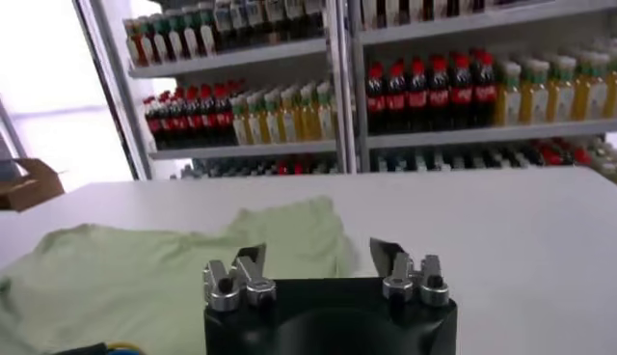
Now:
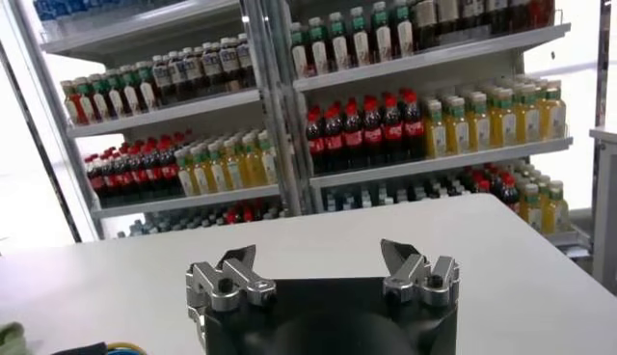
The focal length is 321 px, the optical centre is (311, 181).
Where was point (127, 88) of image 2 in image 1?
[187, 30]
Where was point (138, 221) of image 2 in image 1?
[189, 166]
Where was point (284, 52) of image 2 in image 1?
[356, 0]
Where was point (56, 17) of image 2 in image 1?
out of view
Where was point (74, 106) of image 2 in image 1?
[135, 46]
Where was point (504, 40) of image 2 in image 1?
out of view
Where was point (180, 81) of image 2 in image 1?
[241, 26]
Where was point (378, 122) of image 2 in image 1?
[446, 83]
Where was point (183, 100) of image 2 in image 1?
[243, 47]
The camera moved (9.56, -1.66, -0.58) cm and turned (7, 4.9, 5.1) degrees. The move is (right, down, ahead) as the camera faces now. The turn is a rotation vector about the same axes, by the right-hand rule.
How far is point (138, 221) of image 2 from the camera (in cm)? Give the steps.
Match in image 1: (189, 166)
Lens distortion: small
With the camera's turn undone = (189, 166) rotated by (-7, -4.9, -5.1) degrees = (157, 218)
Disparity in x = 157 − 138 = 19 px
Pixels from centre = 157 − 311 = -154 px
Depth = (focal length × move right − pixels from centre × move ahead) ÷ disparity = (321 × 9.56 − (-154) × (-0.58)) ÷ 19 = (3068.76 − 89.32) ÷ 19 = 2979.44 ÷ 19 = 156.8 cm
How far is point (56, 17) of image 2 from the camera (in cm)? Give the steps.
Match in image 1: out of view, so can't triangulate
Estimated depth ≈ 126.9 cm
